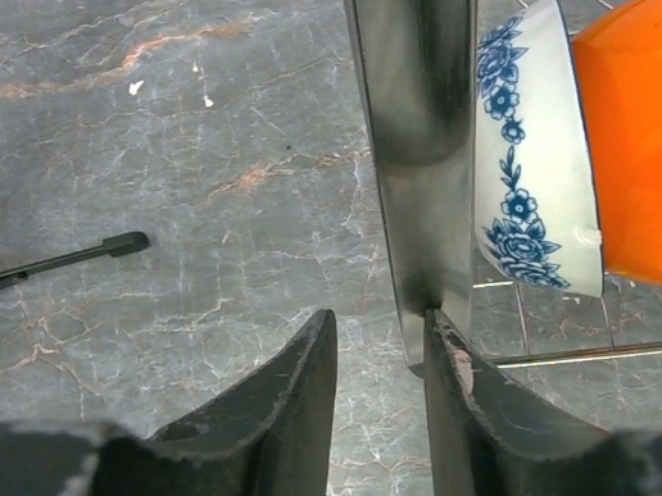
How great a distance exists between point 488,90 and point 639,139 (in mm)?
51

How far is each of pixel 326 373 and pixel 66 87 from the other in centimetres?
31.7

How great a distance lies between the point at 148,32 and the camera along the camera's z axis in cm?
35.8

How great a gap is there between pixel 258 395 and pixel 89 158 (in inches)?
11.68

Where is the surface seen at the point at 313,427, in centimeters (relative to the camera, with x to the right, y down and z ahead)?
(-0.3, 3.1, 9.7)

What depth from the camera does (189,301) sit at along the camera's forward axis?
316mm

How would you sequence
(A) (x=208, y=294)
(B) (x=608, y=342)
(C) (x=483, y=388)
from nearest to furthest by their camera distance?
(C) (x=483, y=388) → (B) (x=608, y=342) → (A) (x=208, y=294)

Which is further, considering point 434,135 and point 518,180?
point 518,180

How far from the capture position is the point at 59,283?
12.97 inches

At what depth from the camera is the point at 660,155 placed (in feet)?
0.545

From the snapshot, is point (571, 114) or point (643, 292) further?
point (643, 292)

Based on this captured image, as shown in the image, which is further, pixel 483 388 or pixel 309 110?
pixel 309 110

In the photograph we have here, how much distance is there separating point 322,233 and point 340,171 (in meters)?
0.038

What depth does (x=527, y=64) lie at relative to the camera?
0.564 ft

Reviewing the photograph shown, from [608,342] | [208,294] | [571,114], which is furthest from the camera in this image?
[208,294]

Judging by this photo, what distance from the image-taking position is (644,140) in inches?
6.65

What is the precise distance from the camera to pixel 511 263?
0.637ft

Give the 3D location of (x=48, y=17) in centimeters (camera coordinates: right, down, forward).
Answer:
(-17.9, -14.7, 37.1)

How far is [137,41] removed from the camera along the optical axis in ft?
1.174

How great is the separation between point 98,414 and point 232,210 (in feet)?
0.432

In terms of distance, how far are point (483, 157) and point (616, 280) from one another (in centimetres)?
15.1

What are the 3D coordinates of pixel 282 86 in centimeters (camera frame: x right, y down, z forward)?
(-2.8, -9.7, 33.7)

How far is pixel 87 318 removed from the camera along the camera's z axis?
323 millimetres
